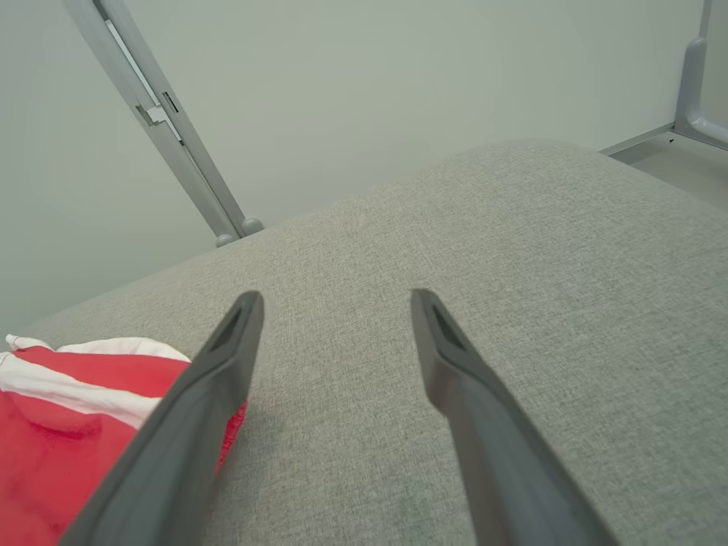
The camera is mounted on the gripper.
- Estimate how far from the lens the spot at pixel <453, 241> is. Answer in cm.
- Close to 27.8 cm.
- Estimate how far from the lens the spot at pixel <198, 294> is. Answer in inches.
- Roughly 12.5 in.
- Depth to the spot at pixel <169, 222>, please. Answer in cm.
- The camera is 65.8 cm from the spot at pixel <169, 222>.
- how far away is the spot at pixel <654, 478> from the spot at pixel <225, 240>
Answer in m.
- roughly 0.676 m
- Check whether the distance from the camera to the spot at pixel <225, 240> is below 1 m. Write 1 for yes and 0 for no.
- 1
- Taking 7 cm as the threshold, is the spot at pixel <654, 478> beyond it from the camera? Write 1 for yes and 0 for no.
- 1
